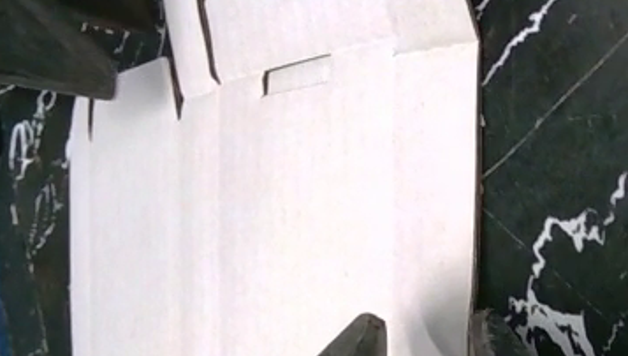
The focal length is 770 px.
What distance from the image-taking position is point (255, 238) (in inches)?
8.47

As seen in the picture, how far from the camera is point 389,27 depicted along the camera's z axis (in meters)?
0.171

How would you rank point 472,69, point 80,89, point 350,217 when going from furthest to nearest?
point 80,89
point 350,217
point 472,69

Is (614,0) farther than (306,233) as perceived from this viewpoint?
No

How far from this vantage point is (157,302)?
0.265m

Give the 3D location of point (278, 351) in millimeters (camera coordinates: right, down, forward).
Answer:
(-9, 46, 203)

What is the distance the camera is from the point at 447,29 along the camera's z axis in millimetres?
157

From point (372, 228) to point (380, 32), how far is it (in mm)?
44

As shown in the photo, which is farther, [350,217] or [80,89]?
[80,89]

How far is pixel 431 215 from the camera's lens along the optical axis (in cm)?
16.1

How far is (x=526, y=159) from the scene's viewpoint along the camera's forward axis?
0.466 feet

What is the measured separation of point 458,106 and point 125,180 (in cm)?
16.3

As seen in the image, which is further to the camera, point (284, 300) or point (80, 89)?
point (80, 89)

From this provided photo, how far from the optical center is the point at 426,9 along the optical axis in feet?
0.524

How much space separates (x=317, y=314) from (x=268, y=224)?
3.1 cm

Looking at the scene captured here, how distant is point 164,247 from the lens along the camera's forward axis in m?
0.260

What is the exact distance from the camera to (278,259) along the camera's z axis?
0.673ft

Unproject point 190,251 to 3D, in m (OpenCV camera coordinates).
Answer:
(-0.037, 0.023, 0.245)

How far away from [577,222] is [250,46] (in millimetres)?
115

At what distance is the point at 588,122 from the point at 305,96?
0.084 meters

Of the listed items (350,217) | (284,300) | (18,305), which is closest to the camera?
(350,217)

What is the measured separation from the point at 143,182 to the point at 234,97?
0.215 ft

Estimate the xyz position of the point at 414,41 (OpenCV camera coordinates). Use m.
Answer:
(0.022, -0.029, 0.165)
